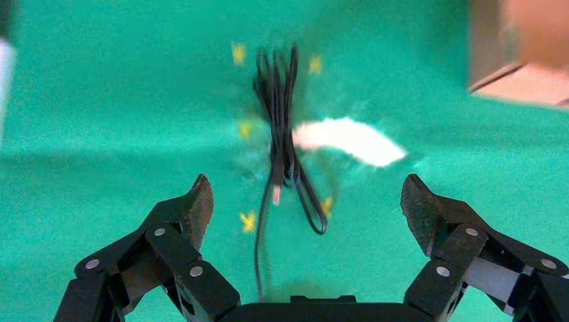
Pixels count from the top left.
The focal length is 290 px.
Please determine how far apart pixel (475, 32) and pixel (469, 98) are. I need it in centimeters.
~6 cm

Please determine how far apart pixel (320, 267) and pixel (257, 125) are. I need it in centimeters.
~12 cm

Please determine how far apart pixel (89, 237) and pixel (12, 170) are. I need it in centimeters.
~8 cm

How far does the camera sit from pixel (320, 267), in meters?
~0.23 m

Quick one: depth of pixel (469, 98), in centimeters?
~27 cm

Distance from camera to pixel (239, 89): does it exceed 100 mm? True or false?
true

